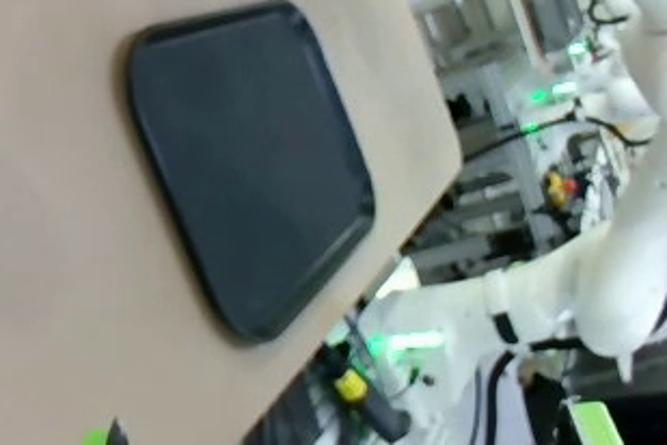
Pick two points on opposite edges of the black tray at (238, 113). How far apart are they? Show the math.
Actual span ≈ 26.2 cm
Edges: (202, 18), (310, 296)
Span in pixels = √((310 - 202)² + (296 - 18)²) = 298 px
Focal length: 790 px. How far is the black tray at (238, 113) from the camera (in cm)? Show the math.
Distance from the camera = focal length · actual span / span in pixels = 790 · 26.2 / 298 = 69.5 cm
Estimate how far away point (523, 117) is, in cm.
252.7
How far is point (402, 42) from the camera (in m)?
1.130
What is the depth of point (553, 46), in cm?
229.8
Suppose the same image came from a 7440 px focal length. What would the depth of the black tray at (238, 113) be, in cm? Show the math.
Distance from the camera = focal length · actual span / span in pixels = 7440 · 26.2 / 298 = 654.1 cm
